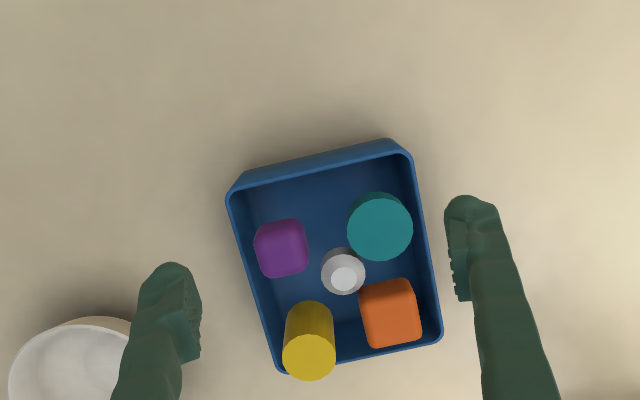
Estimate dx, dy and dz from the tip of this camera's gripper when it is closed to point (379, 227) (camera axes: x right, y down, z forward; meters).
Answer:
(0.036, -0.006, 0.092)

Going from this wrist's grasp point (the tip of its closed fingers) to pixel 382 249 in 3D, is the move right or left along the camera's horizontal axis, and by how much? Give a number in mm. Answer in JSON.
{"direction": "right", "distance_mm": 38}

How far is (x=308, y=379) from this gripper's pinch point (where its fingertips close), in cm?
12.5

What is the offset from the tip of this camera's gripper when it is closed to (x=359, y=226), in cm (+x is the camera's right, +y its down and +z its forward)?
(2.4, -0.6, 9.1)

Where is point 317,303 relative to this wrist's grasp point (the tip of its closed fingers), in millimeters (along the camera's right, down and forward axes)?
(-2, 46, 120)

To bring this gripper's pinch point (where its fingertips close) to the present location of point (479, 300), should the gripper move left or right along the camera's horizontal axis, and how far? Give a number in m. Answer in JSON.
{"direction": "right", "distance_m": 0.038}

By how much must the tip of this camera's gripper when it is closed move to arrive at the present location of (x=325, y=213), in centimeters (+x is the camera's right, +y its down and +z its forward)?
(0.4, -1.2, 16.0)

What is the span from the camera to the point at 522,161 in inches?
12.85

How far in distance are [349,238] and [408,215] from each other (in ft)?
0.123

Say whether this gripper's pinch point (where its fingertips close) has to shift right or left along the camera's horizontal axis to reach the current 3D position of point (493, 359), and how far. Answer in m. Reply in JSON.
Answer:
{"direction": "right", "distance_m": 0.033}

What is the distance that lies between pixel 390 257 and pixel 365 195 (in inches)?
1.60

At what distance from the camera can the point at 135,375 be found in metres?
0.109

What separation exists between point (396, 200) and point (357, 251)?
0.127ft

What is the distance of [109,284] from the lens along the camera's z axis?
0.349 m

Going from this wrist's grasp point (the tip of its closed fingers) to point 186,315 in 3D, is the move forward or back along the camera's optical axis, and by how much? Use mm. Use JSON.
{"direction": "back", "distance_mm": 35}

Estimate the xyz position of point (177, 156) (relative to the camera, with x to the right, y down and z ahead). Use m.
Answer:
(-0.104, -0.032, 0.322)

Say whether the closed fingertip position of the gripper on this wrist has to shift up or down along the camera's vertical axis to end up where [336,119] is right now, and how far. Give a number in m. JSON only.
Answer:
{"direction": "up", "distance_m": 0.080}

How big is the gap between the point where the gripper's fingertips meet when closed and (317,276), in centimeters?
17.8

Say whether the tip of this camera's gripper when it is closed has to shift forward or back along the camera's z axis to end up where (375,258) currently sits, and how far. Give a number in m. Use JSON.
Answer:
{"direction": "forward", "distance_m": 0.097}

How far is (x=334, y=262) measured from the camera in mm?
271
